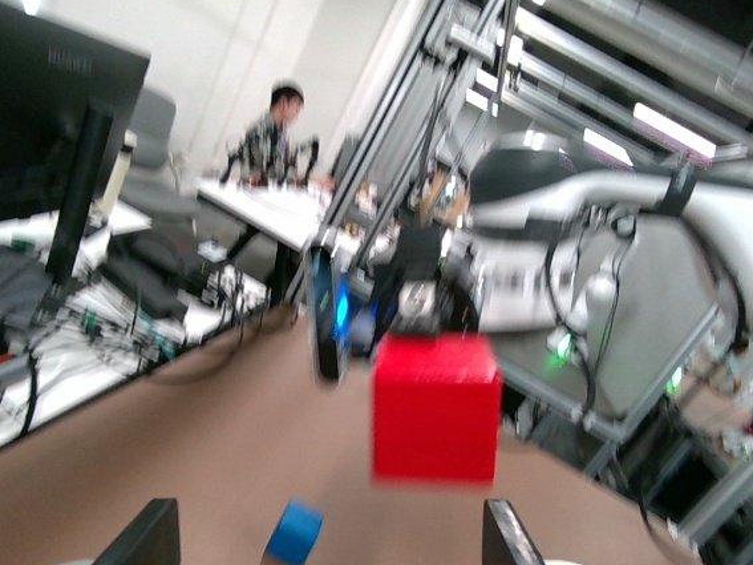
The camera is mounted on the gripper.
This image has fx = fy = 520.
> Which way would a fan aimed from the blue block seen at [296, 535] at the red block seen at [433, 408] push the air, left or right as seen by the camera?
Right
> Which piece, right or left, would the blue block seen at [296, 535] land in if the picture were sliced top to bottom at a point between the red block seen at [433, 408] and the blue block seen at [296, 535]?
Left
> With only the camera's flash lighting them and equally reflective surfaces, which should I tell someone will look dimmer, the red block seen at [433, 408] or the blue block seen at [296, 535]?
The blue block
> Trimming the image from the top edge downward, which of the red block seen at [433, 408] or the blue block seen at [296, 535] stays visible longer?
The blue block
